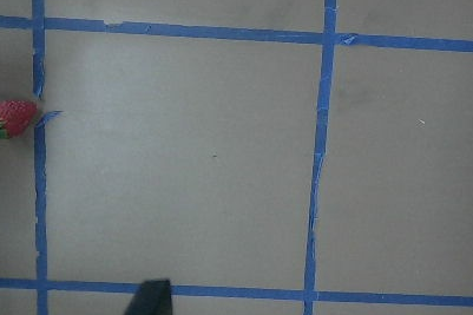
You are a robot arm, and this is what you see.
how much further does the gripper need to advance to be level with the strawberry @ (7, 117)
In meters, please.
0.282
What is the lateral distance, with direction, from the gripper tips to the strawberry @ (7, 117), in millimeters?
left by 247
